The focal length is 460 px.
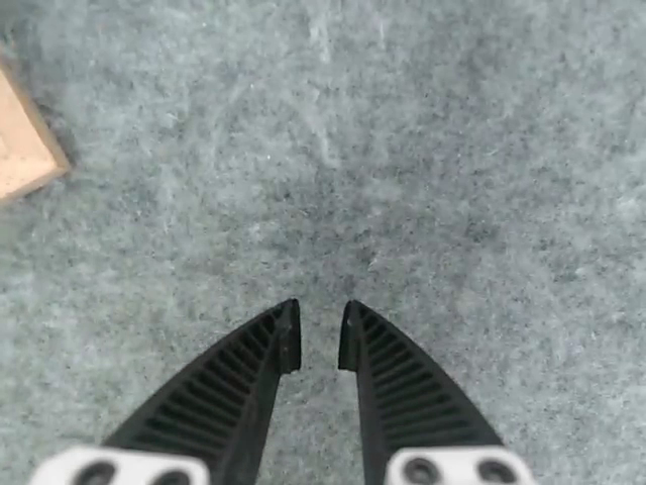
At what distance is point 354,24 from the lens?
14.6 cm

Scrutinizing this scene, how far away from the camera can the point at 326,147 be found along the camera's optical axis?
14.8 centimetres

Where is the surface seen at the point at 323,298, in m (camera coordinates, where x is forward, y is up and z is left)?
(0.150, -0.020, -0.002)

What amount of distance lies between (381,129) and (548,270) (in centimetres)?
7.4

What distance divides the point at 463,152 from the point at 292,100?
59 millimetres

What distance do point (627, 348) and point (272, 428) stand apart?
0.125 metres

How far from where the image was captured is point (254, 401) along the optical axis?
9.4 cm

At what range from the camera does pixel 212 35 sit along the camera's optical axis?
0.143 m

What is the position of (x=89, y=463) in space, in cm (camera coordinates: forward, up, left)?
(7.2, -3.5, 3.6)

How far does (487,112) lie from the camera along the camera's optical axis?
0.498 feet

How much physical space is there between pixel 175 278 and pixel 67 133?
0.055 metres

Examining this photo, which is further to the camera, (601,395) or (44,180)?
(601,395)

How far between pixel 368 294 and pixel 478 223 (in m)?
0.044

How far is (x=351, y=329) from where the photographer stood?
11.6 centimetres

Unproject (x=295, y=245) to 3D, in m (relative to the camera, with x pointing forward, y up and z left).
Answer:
(0.149, -0.002, 0.008)

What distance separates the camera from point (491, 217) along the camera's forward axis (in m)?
0.154

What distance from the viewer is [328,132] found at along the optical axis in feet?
0.483

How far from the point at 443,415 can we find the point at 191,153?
105 mm

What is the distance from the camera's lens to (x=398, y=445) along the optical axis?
0.080 metres

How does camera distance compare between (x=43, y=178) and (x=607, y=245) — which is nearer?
(x=43, y=178)
